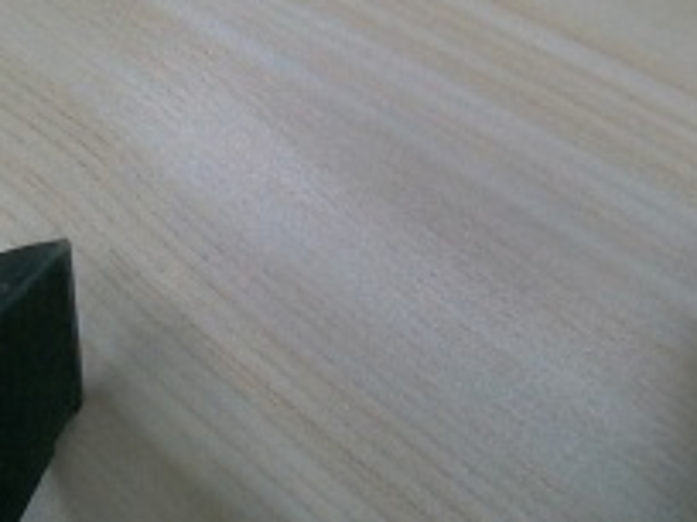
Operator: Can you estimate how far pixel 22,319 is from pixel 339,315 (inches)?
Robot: Approx. 1.9 in
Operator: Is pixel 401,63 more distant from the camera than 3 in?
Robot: Yep
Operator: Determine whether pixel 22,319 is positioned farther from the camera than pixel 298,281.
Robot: Nope
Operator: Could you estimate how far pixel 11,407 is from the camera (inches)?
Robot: Approx. 2.7 in
